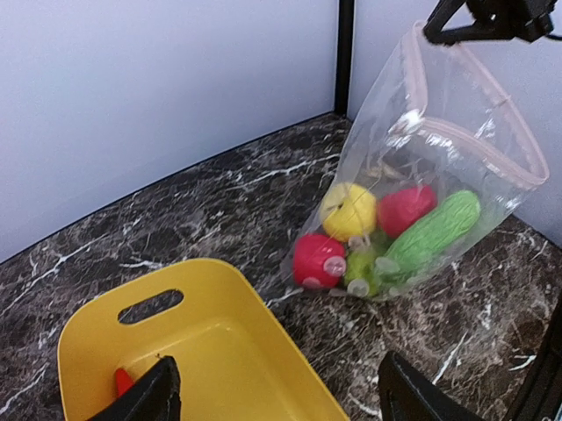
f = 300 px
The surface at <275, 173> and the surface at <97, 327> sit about 0.435 metres from each other.
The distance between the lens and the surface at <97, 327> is 0.270 metres.
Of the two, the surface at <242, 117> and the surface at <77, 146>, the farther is the surface at <242, 117>.
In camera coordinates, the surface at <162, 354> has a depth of 0.330 metres.
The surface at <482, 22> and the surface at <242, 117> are 0.566 metres apart.
